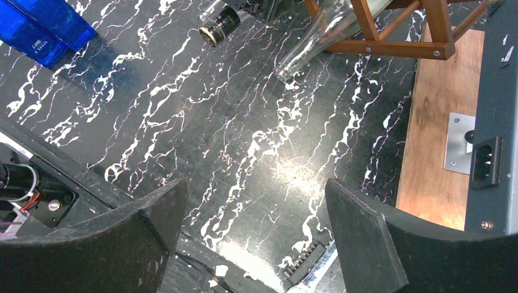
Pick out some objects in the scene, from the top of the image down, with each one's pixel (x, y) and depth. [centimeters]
clear glass bottle: [57, 16], 46.8 cm
clear glass bottle: [336, 21], 40.5 cm
clear glass bottle: [18, 31], 44.8 cm
wooden rack: [442, 47], 31.2 cm

